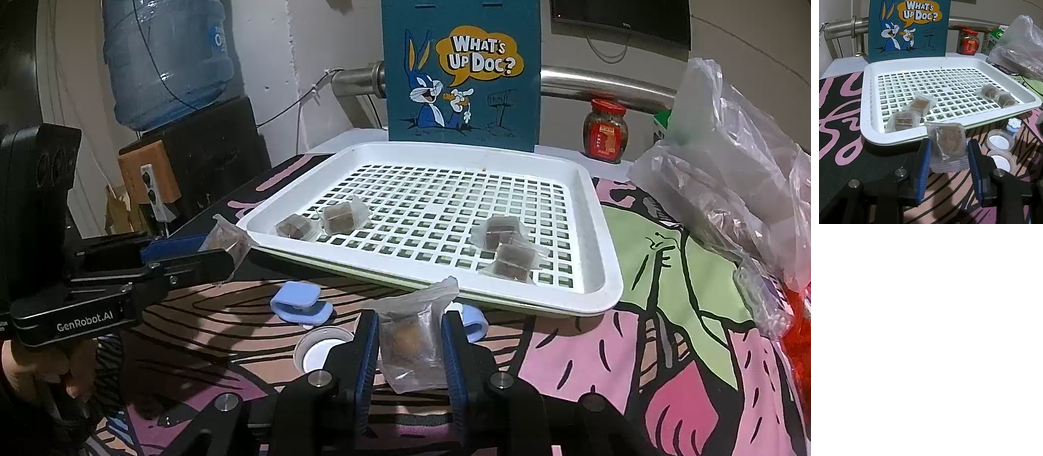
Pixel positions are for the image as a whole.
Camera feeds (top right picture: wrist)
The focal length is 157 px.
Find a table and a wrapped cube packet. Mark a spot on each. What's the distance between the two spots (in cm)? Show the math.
Table: at (831, 133), depth ≈ 18.1 cm
Wrapped cube packet: at (948, 146), depth ≈ 11.6 cm
Offset across the image ≈ 17.5 cm
Depth offset = 18.1 - 11.6 = 6.5 cm
Distance = √(offset across the image² + depth offset²) = √(17.5² + 6.5²) = 18.7 cm
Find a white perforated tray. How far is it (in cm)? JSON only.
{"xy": [867, 108], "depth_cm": 19.3}
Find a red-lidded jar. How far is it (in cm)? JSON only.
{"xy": [968, 41], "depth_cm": 57.5}
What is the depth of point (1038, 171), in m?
0.177
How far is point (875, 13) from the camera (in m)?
0.363
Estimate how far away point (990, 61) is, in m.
0.532
